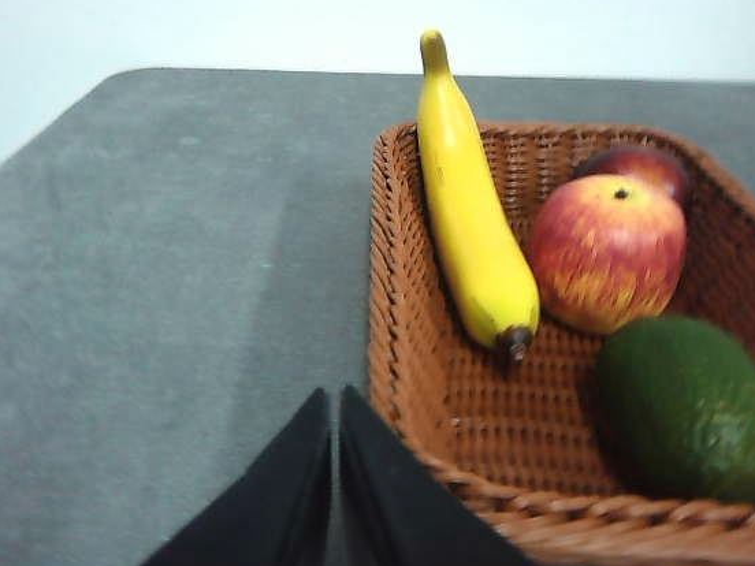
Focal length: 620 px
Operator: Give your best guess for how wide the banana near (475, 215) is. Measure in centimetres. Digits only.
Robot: 3.9
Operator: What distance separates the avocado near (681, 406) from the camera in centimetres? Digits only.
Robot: 21.1
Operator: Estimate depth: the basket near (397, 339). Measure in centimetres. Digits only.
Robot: 22.6
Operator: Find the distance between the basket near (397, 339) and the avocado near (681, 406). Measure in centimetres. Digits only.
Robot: 9.8
